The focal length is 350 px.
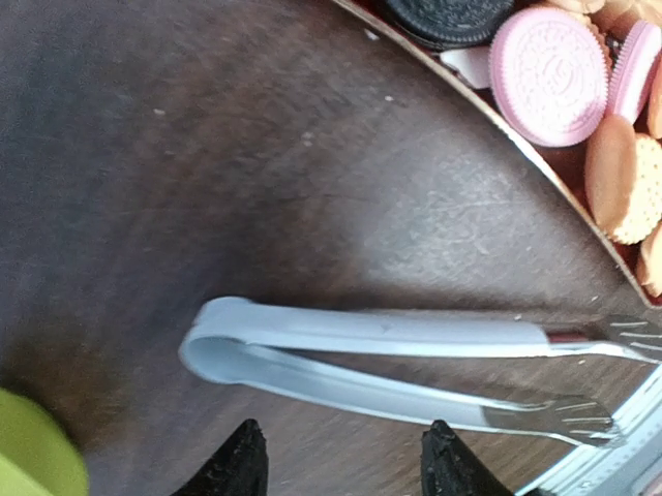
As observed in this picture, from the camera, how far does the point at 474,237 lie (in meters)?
0.122

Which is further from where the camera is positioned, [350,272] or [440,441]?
[350,272]

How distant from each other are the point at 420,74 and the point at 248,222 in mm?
74

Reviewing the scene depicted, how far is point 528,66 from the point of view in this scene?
79 mm

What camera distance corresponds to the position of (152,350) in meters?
0.129

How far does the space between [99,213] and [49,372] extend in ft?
0.331

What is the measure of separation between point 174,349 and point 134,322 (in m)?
0.020

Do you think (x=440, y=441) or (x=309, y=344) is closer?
(x=440, y=441)

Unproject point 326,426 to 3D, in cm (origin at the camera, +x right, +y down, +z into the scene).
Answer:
(-0.6, 8.0, 15.3)

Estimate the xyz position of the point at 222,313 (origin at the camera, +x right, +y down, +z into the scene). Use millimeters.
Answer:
(-40, 19, 114)

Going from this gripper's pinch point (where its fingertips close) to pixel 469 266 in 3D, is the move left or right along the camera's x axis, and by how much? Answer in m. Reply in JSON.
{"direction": "right", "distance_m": 0.048}

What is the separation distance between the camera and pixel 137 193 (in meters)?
0.105

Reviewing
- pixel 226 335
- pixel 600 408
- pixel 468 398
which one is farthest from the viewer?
pixel 600 408

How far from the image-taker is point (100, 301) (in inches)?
4.65

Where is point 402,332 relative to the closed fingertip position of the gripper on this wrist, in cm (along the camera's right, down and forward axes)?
(2.0, -2.9, 1.8)

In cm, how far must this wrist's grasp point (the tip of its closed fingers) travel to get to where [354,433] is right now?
7.2

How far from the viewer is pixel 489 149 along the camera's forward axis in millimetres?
110

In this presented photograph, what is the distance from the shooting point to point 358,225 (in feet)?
0.383

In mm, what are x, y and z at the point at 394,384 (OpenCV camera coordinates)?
(24, 55, 144)

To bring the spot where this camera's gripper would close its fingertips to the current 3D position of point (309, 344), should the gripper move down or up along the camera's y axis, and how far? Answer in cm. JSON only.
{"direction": "up", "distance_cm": 2.6}

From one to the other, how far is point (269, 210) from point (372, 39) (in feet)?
0.212

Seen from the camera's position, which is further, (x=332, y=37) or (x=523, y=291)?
(x=523, y=291)

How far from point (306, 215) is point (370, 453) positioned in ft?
0.428

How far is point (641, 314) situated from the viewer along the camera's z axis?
15.2 centimetres

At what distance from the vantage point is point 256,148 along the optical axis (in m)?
0.104

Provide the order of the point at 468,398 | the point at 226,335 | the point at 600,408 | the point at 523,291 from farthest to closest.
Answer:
the point at 600,408 → the point at 468,398 → the point at 523,291 → the point at 226,335

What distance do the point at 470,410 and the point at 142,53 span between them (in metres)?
0.202
